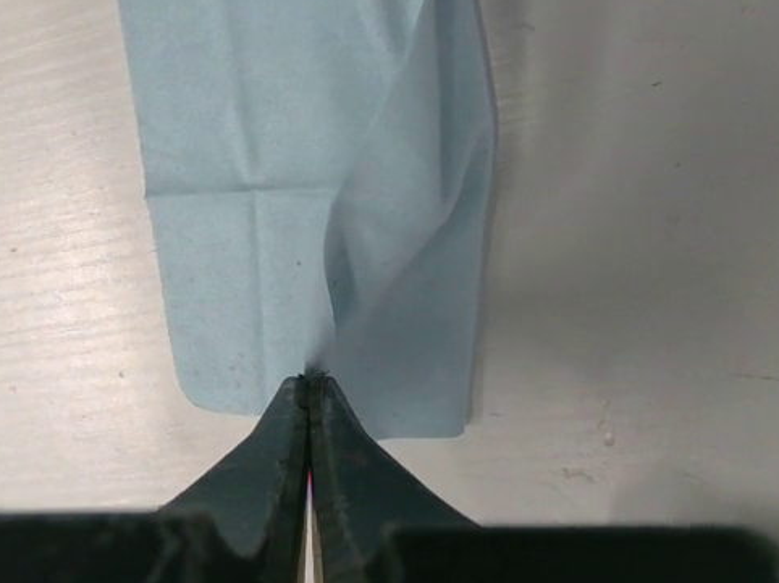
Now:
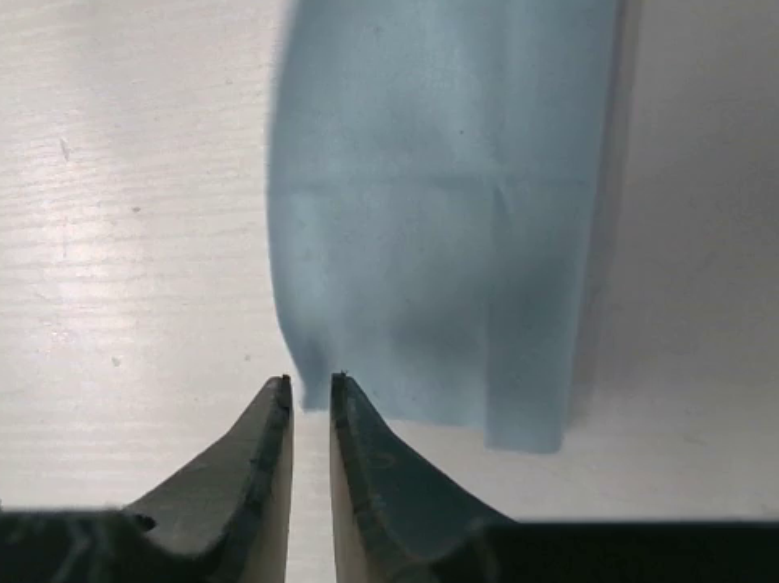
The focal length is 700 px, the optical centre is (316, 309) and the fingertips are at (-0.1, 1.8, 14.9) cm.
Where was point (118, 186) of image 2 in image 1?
out of view
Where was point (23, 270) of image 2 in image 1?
out of view
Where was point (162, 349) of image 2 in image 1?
[51, 373]
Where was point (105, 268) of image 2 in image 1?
out of view
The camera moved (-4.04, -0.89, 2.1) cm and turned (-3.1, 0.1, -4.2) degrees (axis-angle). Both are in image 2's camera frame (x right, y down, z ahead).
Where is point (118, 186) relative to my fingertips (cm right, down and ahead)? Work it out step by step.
Same point in image 1: out of view, so can't triangulate
Depth ≈ 18.0 cm
Right of the camera = (x - centre x) · depth / focal length = (118 - 316) · 18.0 / 700 = -5.1 cm
Down from the camera = (y - centre y) · depth / focal length = (186 - 309) · 18.0 / 700 = -3.2 cm
Offset = (right, down, depth) - fingertips = (-5.1, -3.2, 18.0) - (-0.1, 1.8, 14.9) = (-5.0, -5.0, 3.1) cm
Would the fingertips close on that exact spot? no
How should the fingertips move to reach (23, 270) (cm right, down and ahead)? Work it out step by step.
Same point in image 1: out of view, so can't triangulate
Depth ≈ 20.0 cm
Right of the camera = (x - centre x) · depth / focal length = (23 - 316) · 20.0 / 700 = -8.4 cm
Down from the camera = (y - centre y) · depth / focal length = (270 - 309) · 20.0 / 700 = -1.1 cm
Offset = (right, down, depth) - fingertips = (-8.4, -1.1, 20.0) - (-0.1, 1.8, 14.9) = (-8.3, -2.9, 5.1) cm
Would the fingertips close on that exact spot? no
